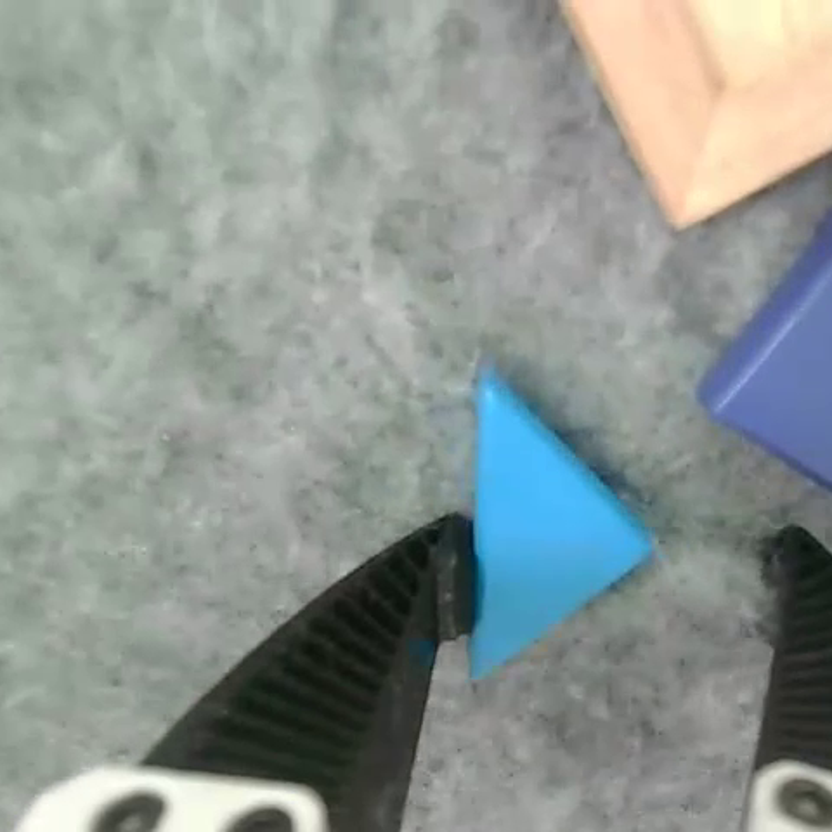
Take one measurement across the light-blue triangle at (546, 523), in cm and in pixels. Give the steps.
Physical span ~ 2.4 cm
Opposite edges: (474, 522), (644, 525)
Span in the image = sqrt((644 - 474)**2 + (525 - 522)**2) = 170 px
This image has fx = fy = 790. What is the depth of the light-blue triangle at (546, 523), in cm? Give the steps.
Depth = focal length * physical span / span in the image = 790 * 2.4 / 170 = 11.2 cm
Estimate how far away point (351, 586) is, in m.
0.103
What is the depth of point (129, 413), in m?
0.107
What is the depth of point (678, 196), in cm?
8.8
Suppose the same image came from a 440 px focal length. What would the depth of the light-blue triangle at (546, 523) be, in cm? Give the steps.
Depth = focal length * physical span / span in the image = 440 * 2.4 / 170 = 6.2 cm
